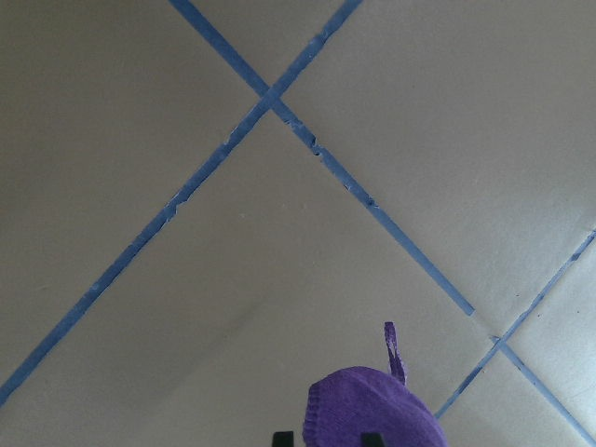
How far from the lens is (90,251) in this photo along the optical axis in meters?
0.30

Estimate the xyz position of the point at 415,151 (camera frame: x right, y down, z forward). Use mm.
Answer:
(102, -65, 378)

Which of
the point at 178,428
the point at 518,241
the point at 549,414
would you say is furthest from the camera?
the point at 549,414

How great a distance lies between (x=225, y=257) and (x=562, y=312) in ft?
1.45

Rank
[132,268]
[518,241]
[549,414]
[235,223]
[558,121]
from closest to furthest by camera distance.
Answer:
[132,268] < [235,223] < [558,121] < [518,241] < [549,414]

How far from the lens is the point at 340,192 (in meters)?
0.36

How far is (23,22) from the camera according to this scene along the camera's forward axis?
9.70 inches

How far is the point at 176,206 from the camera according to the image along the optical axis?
0.31 m

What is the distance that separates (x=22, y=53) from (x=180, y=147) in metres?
0.10

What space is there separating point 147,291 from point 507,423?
1.645 feet

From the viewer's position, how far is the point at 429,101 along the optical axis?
36.7cm

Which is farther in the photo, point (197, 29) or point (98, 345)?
point (98, 345)

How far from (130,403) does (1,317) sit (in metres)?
0.12

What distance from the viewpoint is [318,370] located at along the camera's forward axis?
1.351ft

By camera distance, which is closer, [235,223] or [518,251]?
[235,223]

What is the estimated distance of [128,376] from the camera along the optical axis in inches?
13.37

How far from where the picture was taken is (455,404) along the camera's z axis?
510 millimetres

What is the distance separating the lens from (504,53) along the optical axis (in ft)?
1.25

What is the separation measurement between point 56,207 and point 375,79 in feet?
0.82

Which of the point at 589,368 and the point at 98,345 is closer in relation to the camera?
the point at 98,345

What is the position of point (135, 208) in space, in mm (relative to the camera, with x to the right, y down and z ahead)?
(-114, -13, 302)

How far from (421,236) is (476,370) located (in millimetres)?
206

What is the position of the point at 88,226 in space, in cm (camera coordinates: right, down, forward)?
(-14.2, 0.0, 29.4)
